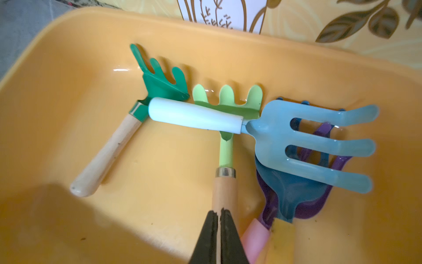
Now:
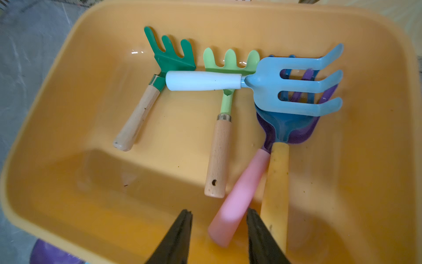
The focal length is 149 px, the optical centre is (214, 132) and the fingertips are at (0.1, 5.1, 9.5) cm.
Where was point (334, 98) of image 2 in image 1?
[360, 174]
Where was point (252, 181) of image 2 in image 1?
out of view
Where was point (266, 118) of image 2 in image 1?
[267, 180]
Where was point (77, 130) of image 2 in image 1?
[30, 161]
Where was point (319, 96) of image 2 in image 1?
[336, 156]
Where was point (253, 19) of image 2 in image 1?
[264, 57]
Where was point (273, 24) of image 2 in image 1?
[286, 65]
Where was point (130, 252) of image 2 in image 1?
out of view
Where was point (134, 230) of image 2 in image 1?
out of view
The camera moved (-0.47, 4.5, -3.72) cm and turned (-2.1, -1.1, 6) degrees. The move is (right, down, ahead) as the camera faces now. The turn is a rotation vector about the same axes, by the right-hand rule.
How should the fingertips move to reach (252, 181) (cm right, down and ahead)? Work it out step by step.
Match in image 1: out of view, so can't triangulate
Depth by eye ≈ 15.6 cm
Right of the camera ≈ 4.1 cm
Down from the camera ≈ 4.8 cm
Offset = (right, down, depth) − fingertips = (4.1, 4.8, 15.6) − (0.1, 5.1, 9.5) = (4.0, -0.3, 6.1) cm
Between the fingers? no
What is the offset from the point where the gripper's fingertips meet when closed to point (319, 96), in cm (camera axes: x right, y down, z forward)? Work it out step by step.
Match in image 1: (336, 156)
Lens distortion: small, but non-square pixels can throw off triangulation
Depth by eye ≈ 18.0 cm
Right of the camera ≈ 12.8 cm
Down from the camera ≈ -4.1 cm
Offset = (right, down, depth) − fingertips = (12.8, -4.1, 18.0) − (0.1, 5.1, 9.5) = (12.7, -9.2, 8.5) cm
Between the fingers? no
